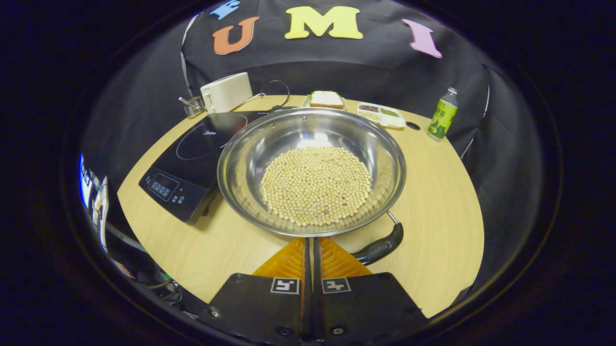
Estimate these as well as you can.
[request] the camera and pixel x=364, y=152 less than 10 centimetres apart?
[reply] no
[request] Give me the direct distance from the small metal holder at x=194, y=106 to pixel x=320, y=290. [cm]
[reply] 80.9 centimetres
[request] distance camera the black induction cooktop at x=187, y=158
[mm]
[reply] 246 millimetres
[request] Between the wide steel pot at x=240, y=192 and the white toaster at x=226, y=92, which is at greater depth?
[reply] the white toaster
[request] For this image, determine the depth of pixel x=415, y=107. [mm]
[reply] 573 millimetres
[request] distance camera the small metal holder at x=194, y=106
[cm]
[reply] 48.8 centimetres
